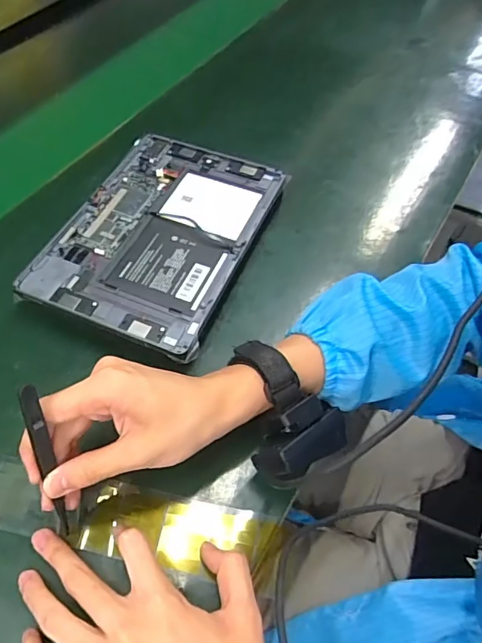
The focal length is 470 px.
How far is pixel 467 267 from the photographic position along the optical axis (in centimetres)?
38.7

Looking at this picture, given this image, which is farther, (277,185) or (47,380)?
(277,185)

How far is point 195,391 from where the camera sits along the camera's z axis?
0.30 m

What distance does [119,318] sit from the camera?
391mm

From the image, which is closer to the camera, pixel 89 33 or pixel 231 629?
pixel 231 629

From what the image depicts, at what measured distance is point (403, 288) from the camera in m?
0.38

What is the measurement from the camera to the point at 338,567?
0.49 meters

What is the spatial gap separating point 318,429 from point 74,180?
0.39 meters

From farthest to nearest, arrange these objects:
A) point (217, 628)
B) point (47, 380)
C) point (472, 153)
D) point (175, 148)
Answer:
1. point (472, 153)
2. point (175, 148)
3. point (47, 380)
4. point (217, 628)

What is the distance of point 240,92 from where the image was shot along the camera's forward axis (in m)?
0.65

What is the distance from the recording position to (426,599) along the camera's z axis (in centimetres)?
40.3

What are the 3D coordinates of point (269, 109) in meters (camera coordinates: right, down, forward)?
(0.034, -0.275, 0.644)

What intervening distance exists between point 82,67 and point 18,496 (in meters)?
0.96

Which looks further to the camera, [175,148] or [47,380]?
[175,148]

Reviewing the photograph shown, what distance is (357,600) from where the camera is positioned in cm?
42.7

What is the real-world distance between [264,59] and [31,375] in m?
0.56

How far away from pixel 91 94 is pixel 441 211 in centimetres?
59.2

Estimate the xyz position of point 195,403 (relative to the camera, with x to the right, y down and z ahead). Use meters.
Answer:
(-0.031, 0.053, 0.301)

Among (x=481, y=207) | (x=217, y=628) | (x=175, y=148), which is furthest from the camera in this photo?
(x=481, y=207)

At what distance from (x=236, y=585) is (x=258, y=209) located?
344 millimetres

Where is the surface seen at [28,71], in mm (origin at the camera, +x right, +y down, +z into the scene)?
(-430, -499, 946)

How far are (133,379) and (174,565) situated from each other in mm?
129

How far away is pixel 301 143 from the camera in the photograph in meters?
0.60
